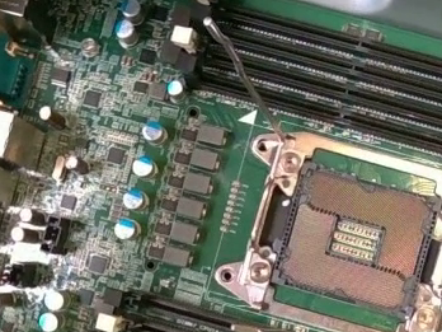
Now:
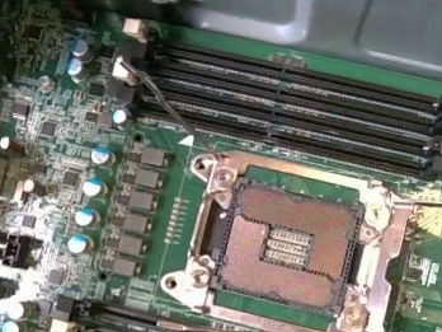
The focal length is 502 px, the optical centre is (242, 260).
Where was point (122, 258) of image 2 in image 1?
[173, 247]
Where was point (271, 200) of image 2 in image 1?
[340, 188]
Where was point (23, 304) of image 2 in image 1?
[62, 294]
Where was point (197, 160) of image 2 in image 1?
[259, 141]
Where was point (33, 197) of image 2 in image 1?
[74, 175]
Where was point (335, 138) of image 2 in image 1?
[413, 122]
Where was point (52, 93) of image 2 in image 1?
[97, 58]
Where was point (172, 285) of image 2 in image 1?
[226, 278]
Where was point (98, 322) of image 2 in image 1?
[144, 315]
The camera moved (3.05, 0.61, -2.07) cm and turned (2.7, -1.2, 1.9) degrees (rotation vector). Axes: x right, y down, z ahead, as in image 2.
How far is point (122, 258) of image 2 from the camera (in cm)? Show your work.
Match in image 1: (173, 247)
Lens distortion: small
Corrected for the turn = (173, 247) rotated by (-2.7, 1.2, -1.9) degrees = (184, 273)
Parallax in x = 184 - 122 = 62 px
Pixels from centre = 184 - 242 = -58 px
Depth = (focal length * move right - pixels from centre * move ahead) / parallax = (502 * 3.05 - (-58) * (-2.07)) / 62 = (1531.1 - 120.06) / 62 = 1411.04 / 62 = 22.8 cm
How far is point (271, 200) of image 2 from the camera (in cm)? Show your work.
Match in image 1: (340, 188)
Lens distortion: small
Corrected for the turn = (340, 188) rotated by (-2.7, 1.2, -1.9) degrees = (348, 208)
Parallax in x = 348 - 271 = 77 px
Pixels from centre = 348 - 242 = 106 px
Depth = (focal length * move right - pixels from centre * move ahead) / parallax = (502 * 3.05 - 106 * (-2.07)) / 77 = (1531.1 - (-219.42)) / 77 = 1750.52 / 77 = 22.7 cm
